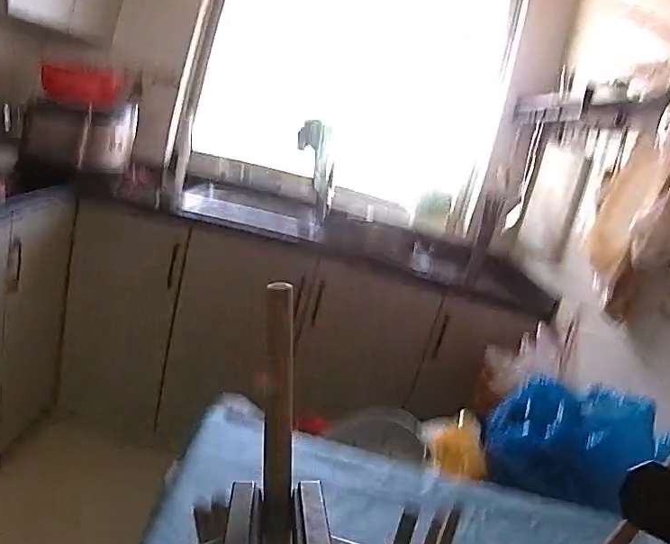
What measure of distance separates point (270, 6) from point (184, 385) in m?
1.45

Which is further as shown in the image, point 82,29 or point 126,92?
point 126,92

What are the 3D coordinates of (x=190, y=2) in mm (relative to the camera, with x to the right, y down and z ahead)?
(-509, -1035, 1865)

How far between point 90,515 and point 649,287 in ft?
4.85

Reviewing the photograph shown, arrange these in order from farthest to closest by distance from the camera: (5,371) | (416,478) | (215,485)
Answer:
(5,371), (416,478), (215,485)

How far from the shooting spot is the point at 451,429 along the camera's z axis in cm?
98.2

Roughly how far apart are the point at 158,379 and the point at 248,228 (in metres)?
0.55

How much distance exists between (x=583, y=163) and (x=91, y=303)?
60.61 inches

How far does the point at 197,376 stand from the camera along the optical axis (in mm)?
1605

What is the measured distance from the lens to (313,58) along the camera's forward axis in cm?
201.3

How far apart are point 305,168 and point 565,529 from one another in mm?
1710

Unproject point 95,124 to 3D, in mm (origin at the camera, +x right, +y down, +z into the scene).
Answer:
(-653, -432, 1415)

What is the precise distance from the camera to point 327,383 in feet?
5.26

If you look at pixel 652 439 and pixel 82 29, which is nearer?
pixel 652 439

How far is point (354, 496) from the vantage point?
55.6 cm

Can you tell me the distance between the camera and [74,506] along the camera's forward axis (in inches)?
49.60

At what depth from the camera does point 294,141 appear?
2078 mm

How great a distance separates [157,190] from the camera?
164.2 cm

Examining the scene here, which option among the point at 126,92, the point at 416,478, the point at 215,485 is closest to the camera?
the point at 215,485

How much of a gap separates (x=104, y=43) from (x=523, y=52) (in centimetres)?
156.0

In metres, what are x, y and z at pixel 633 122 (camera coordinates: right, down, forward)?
(0.788, -0.418, 1.277)

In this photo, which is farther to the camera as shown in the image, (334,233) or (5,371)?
(334,233)

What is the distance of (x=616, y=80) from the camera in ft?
3.90
